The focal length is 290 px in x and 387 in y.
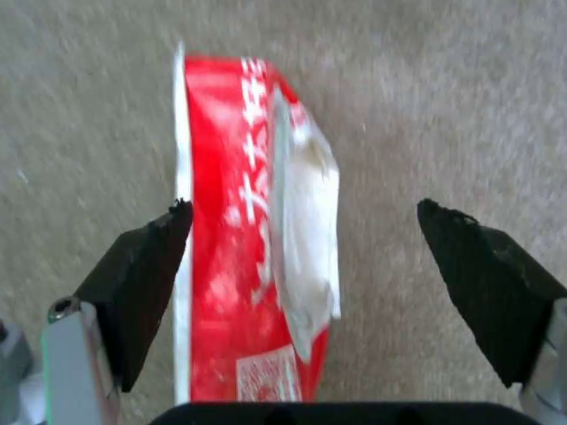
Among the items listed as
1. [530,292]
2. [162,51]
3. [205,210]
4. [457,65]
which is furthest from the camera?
[457,65]

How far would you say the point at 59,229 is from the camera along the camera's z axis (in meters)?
0.17

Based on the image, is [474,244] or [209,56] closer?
[474,244]

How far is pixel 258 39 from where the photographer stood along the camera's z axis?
0.20 metres

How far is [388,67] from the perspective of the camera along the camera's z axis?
210 millimetres

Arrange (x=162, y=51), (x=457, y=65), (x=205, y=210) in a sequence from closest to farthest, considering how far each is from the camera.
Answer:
1. (x=205, y=210)
2. (x=162, y=51)
3. (x=457, y=65)

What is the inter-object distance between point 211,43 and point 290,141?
0.08 metres

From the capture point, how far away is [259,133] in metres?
0.17

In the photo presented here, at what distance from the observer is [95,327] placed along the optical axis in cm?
6.9

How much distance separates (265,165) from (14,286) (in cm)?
14.6

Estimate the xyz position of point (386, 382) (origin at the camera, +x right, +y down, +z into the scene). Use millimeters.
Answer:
(65, 80, 181)

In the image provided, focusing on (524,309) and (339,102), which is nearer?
(524,309)

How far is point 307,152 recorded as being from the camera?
0.559 feet

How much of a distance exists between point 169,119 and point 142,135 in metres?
0.02

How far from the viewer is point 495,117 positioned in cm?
21.9

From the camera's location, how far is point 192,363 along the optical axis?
150mm

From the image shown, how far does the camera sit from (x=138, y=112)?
180mm

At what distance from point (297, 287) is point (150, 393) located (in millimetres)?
94

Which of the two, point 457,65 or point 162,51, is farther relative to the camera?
point 457,65

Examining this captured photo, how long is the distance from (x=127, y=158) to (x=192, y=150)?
4.4cm

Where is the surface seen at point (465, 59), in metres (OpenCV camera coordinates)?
(0.139, -0.088, 0.222)

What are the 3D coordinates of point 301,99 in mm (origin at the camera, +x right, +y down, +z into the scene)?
(12, -58, 197)

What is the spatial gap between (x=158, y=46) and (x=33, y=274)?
0.406 ft
